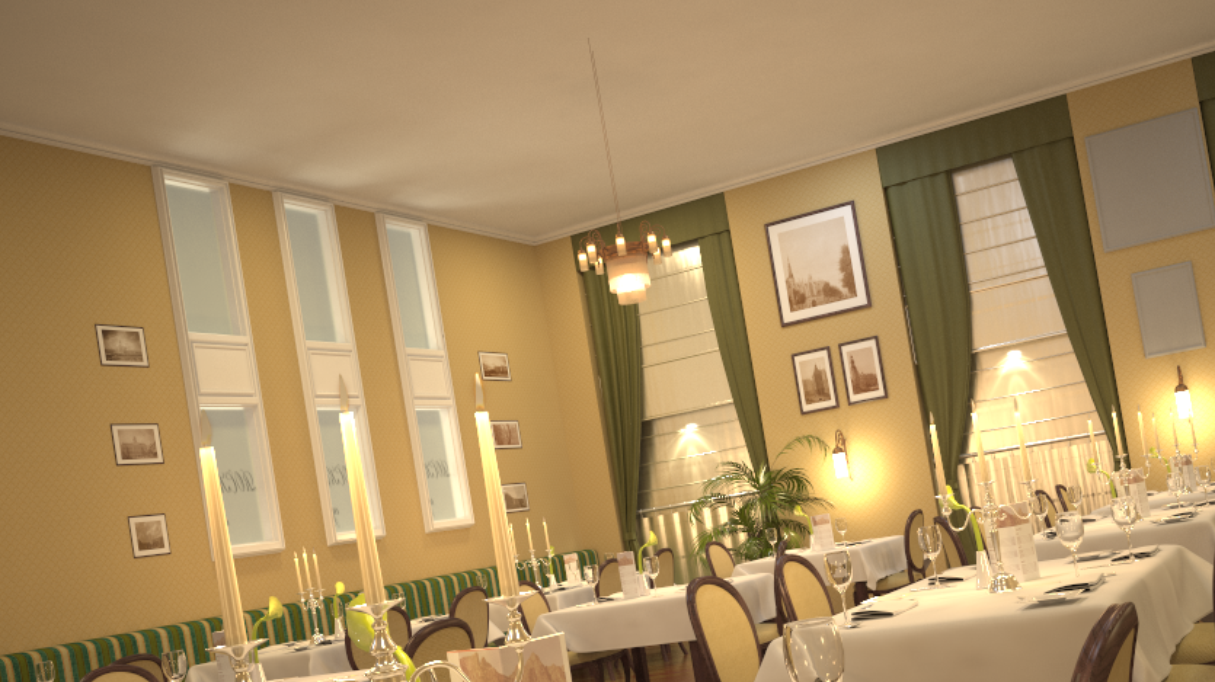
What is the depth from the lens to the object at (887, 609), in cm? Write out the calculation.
Edge pixels: (850, 612), (916, 605)
Real span across the view ≈ 21.6 cm
Span in the image = √((916 − 850)² + (612 − 605)²) = 66 px
Focal length ≈ 1290 px
Distance = focal length × real span ÷ span in the image = 1290 × 21.6 ÷ 66 = 422.2 cm
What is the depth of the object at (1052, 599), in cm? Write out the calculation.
Edge pixels: (1025, 601), (1086, 595)
Real span across the view ≈ 17.1 cm
Span in the image = √((1086 − 1025)² + (601 − 595)²) = 61 px
Distance = focal length × real span ÷ span in the image = 1290 × 17.1 ÷ 61 = 361.6 cm
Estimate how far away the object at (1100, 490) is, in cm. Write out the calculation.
Edge pixels: (1091, 457), (1099, 514)
Real span across the view ≈ 32.1 cm
Span in the image = √((1099 − 1091)² + (514 − 457)²) = 58 px
Distance = focal length × real span ÷ span in the image = 1290 × 32.1 ÷ 58 = 713.9 cm
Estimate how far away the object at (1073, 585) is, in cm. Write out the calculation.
Edge pixels: (1045, 593), (1106, 576)
Real span across the view ≈ 19.5 cm
Span in the image = √((1106 − 1045)² + (593 − 576)²) = 63 px
Distance = focal length × real span ÷ span in the image = 1290 × 19.5 ÷ 63 = 399.3 cm
